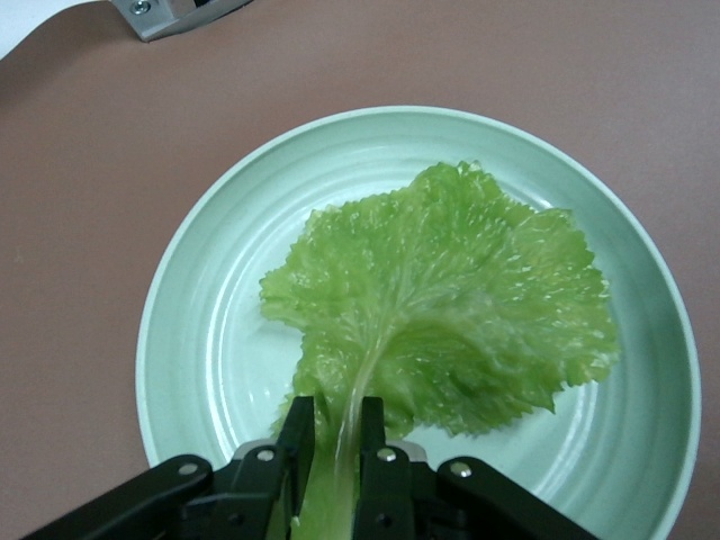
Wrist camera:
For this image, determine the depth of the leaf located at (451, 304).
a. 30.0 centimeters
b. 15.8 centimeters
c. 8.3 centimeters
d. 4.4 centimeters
b
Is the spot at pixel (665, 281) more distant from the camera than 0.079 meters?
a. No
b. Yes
b
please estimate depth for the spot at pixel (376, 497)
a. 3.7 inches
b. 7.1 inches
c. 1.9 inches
a
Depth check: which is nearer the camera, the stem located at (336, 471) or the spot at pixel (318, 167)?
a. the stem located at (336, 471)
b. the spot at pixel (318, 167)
a
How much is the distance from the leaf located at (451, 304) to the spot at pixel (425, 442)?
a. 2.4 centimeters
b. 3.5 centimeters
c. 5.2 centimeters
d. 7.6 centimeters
c
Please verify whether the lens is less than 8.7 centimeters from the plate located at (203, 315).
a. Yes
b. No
b
